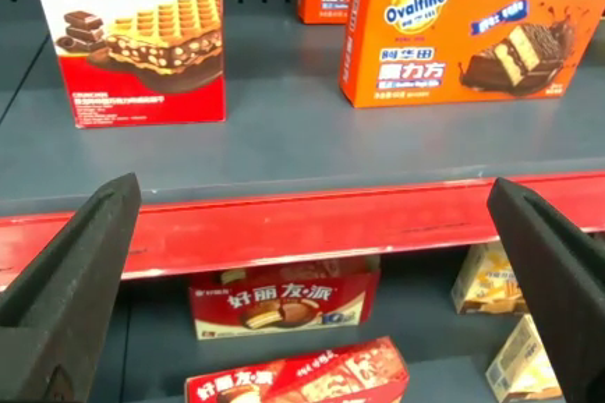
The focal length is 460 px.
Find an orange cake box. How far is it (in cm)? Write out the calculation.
Location: (471, 25)
Edge pixels: (347, 30), (594, 30)
Size in the image = 594 − 347 = 247 px
True size ≈ 17.4 cm
Depth = focal length × true size ÷ size in the image = 460 × 17.4 ÷ 247 = 32.4 cm
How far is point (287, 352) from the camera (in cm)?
62.9
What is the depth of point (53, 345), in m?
0.075
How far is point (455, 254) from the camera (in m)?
0.770
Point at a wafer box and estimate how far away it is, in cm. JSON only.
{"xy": [130, 3], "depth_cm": 25.1}
